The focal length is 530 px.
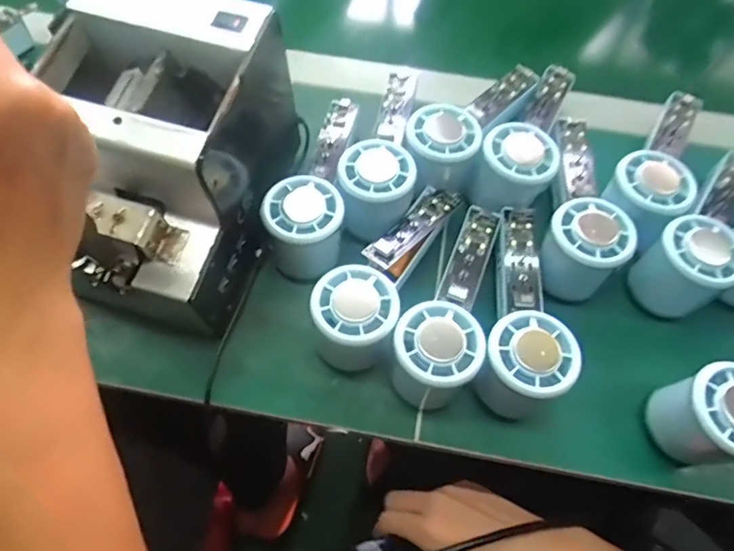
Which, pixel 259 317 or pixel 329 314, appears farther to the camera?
pixel 259 317

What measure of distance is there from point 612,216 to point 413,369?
184 mm

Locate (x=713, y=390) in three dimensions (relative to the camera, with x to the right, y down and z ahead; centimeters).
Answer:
(21.5, 7.1, 33.0)

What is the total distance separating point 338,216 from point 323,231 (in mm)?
17

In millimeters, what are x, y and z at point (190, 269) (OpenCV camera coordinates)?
(-110, -4, 329)

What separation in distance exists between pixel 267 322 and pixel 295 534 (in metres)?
0.726

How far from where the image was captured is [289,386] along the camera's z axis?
1.250 ft

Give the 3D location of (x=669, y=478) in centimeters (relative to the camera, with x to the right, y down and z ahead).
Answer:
(20.7, 13.8, 36.3)

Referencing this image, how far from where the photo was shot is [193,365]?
38.0 cm

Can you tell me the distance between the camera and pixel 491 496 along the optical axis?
43.4 cm

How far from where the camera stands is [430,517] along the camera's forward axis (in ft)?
1.332

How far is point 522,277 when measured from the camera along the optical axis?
0.369 metres

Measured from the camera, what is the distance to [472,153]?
0.392 meters

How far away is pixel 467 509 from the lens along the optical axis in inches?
16.35

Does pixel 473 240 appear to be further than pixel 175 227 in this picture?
Yes

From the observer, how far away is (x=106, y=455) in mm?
236

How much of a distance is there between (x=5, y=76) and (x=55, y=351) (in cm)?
10.4

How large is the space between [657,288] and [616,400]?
8.8cm

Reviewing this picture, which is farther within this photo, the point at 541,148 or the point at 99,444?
the point at 541,148

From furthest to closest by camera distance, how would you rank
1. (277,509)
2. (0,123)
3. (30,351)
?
(277,509) > (30,351) > (0,123)

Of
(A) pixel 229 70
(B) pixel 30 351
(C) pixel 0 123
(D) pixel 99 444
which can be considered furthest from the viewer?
(A) pixel 229 70

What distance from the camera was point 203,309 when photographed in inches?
13.99

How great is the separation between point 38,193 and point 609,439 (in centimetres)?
36.7
